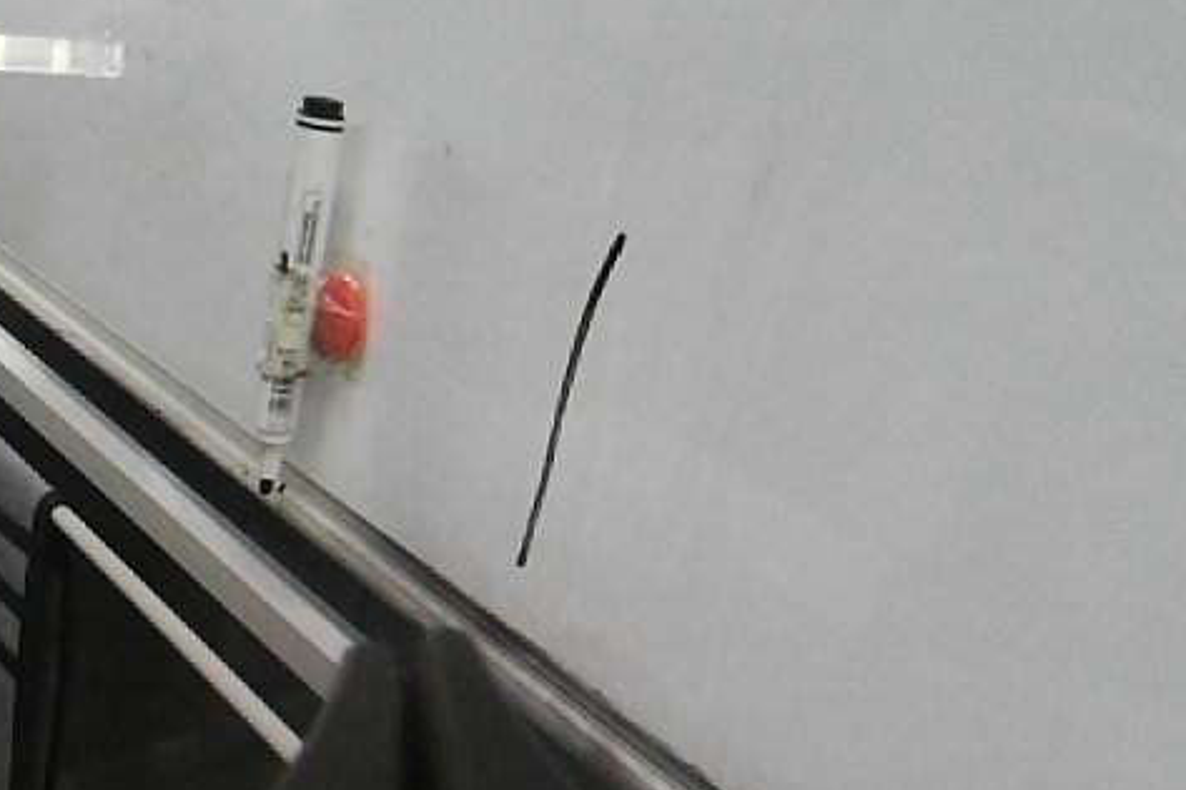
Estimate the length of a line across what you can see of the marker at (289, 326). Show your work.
Physical span ≈ 13.4 cm
Opposite edges: (264, 493), (324, 98)
Span in the image = √((324 - 264)² + (493 - 98)²) = 400 px
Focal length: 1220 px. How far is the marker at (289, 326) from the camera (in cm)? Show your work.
Depth = focal length × physical span / span in the image = 1220 × 13.4 / 400 = 40.9 cm
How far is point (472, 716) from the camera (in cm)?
9.4
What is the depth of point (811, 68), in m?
0.273
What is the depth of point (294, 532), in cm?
45.3
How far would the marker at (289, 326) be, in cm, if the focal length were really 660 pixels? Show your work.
Depth = focal length × physical span / span in the image = 660 × 13.4 / 400 = 22.1 cm
